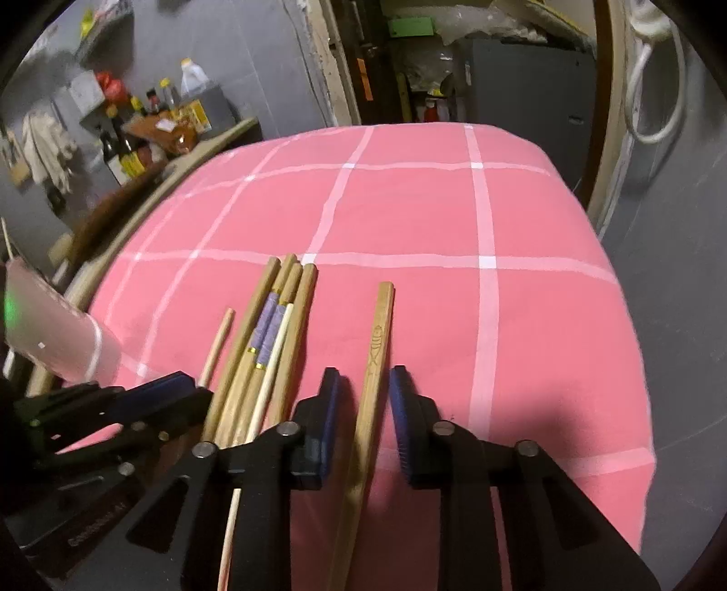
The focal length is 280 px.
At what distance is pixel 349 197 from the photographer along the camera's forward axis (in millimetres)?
198

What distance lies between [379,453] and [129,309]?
24.1cm

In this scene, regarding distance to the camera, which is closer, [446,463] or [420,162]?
[446,463]

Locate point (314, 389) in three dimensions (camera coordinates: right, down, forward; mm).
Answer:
(-21, 40, 123)

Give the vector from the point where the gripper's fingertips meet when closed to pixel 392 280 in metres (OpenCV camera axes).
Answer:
(0.016, -0.049, 0.020)

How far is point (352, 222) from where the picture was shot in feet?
0.599

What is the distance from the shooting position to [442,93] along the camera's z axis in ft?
3.805

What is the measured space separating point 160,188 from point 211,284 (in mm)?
424

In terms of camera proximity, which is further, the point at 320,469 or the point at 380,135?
the point at 380,135

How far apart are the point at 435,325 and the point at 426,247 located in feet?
0.167

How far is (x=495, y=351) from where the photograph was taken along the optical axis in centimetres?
11.5

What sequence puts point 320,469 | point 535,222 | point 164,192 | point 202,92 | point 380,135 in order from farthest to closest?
1. point 202,92
2. point 164,192
3. point 380,135
4. point 535,222
5. point 320,469

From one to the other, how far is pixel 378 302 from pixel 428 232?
0.057m

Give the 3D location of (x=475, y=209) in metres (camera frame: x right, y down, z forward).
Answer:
(0.074, -0.061, 0.164)

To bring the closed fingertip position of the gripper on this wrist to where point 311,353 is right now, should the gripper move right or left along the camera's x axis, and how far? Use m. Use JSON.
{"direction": "left", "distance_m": 0.025}

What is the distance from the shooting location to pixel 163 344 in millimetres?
158

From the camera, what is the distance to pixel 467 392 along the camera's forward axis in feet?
0.356

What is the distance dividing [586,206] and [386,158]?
0.766 metres

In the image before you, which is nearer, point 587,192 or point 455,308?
point 455,308

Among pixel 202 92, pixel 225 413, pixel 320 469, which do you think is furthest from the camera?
pixel 202 92

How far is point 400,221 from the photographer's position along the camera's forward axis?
0.172 m

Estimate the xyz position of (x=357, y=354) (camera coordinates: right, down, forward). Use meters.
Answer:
(-0.002, 0.024, 0.130)

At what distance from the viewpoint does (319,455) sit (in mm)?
72

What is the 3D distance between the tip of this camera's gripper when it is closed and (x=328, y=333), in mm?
30

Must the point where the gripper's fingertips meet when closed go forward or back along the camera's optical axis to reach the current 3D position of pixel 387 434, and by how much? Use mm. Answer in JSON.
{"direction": "back", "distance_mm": 23}

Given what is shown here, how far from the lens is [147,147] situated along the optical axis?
51.5cm

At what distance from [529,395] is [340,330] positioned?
9.5 cm
